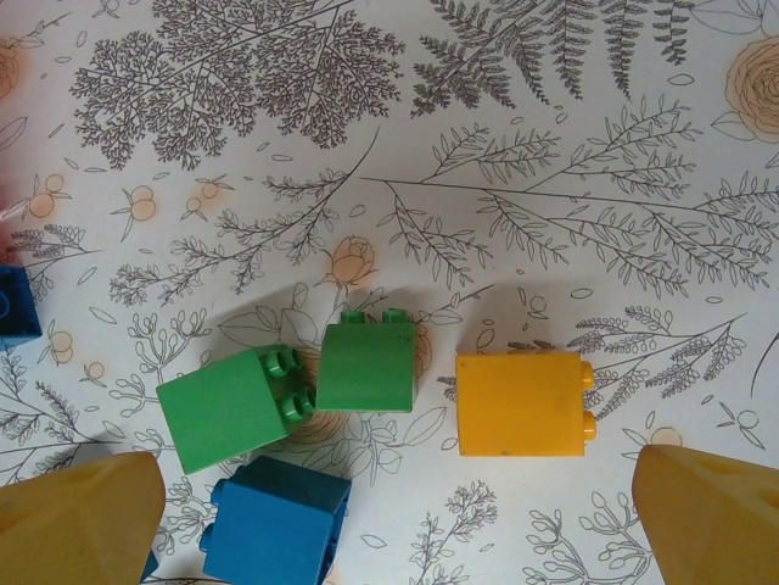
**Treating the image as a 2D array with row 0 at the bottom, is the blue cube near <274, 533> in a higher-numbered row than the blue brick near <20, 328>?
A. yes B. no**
B

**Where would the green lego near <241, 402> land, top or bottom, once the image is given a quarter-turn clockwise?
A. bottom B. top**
B

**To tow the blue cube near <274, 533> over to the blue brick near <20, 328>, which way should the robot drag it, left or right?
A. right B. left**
B

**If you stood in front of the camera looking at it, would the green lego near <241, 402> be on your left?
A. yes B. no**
B

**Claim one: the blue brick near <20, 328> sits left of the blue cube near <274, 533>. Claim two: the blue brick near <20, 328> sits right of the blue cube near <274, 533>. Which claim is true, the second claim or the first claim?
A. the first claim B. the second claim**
A

